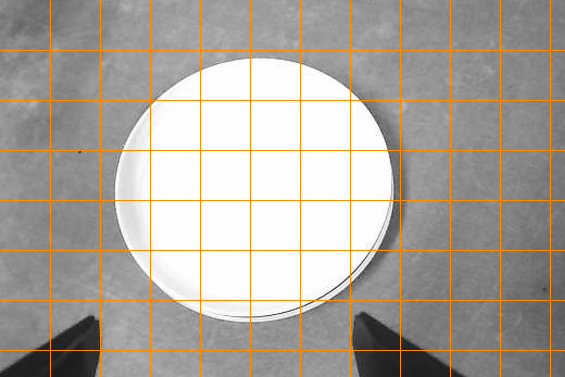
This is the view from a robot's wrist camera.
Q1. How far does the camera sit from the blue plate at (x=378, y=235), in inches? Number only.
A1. 13.2

